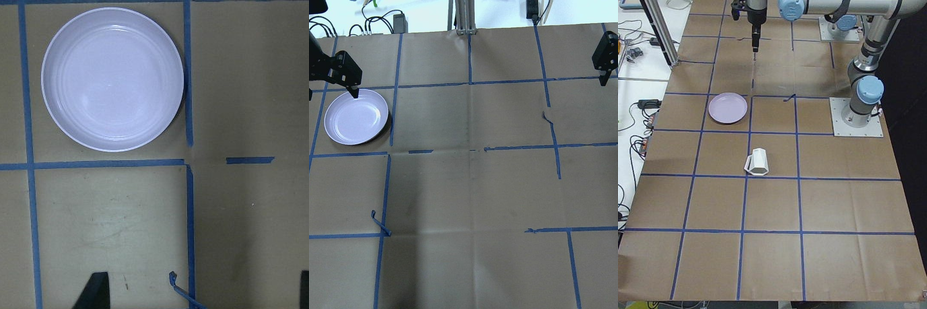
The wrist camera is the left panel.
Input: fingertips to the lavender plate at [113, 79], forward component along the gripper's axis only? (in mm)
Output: Approximately 318 millimetres
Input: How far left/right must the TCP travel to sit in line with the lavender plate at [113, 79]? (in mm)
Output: Left by 115 millimetres
